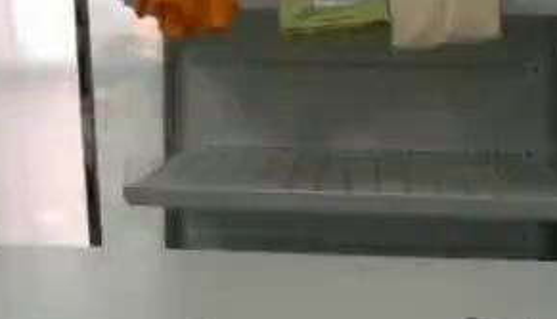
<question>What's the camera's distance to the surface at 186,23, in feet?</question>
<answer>3.7</answer>
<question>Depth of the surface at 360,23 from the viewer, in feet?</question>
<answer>3.6</answer>
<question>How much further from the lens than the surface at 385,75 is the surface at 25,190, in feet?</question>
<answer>1.4</answer>
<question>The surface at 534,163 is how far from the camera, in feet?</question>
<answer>4.6</answer>
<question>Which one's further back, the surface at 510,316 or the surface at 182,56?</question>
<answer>surface at 182,56</answer>
